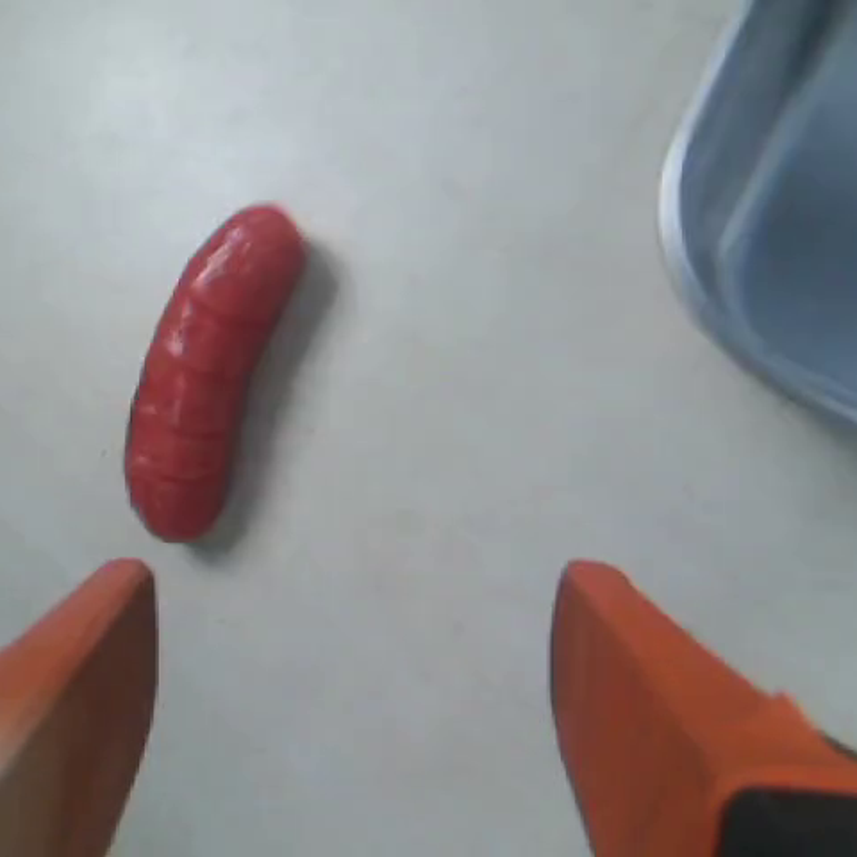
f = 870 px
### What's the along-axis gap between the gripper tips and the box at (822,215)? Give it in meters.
about 0.113 meters

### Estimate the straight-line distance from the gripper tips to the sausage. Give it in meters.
about 0.124 meters

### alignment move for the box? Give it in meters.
right 0.112 meters, up 0.045 meters

